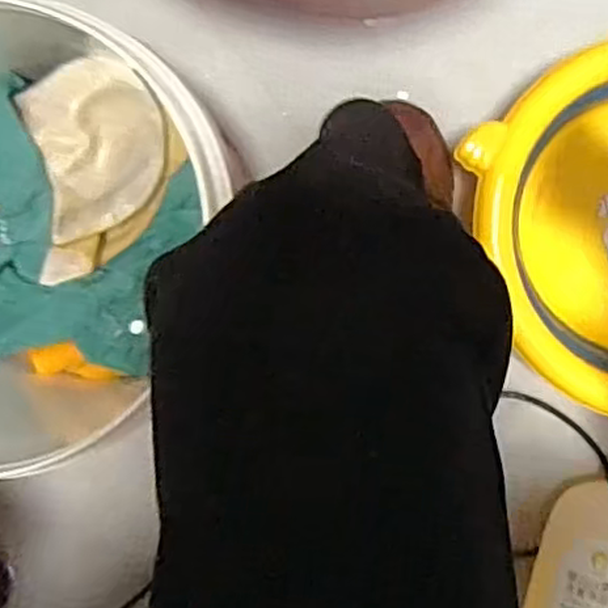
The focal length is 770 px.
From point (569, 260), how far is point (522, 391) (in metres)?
0.125

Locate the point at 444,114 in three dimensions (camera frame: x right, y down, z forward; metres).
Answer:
(0.122, -0.163, 0.639)

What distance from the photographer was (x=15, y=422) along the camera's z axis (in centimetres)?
58.2

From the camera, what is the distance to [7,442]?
56.9cm

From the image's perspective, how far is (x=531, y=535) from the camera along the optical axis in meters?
0.674

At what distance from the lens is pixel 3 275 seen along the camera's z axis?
0.617 metres

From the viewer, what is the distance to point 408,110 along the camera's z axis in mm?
610

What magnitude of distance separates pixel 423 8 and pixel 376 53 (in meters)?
0.061

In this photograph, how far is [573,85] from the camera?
0.535 metres

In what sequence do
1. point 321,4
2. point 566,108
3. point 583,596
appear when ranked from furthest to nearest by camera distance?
point 321,4, point 583,596, point 566,108

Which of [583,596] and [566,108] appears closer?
[566,108]

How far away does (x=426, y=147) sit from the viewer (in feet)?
1.991

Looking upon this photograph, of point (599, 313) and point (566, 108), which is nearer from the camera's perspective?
point (566, 108)

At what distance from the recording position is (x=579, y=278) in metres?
0.652

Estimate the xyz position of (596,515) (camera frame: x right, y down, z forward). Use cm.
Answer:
(23.9, 17.1, 62.3)

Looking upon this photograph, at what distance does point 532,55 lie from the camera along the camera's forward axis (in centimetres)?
63.9

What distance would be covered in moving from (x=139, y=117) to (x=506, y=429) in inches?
16.10

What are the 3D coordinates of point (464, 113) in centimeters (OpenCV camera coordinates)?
(14.0, -16.6, 64.4)

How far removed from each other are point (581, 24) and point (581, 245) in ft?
0.647

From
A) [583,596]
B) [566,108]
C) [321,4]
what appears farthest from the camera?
[321,4]

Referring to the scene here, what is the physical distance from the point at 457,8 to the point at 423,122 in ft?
0.417

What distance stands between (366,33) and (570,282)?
11.45 inches
